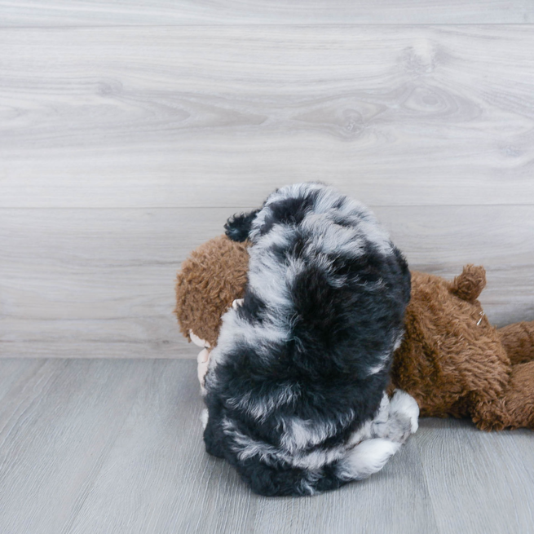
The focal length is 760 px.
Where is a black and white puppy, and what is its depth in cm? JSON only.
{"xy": [311, 347], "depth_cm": 57.8}
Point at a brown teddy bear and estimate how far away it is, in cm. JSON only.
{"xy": [481, 358], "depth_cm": 68.5}
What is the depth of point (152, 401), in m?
0.760
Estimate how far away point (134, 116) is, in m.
0.762
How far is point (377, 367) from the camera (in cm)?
60.2
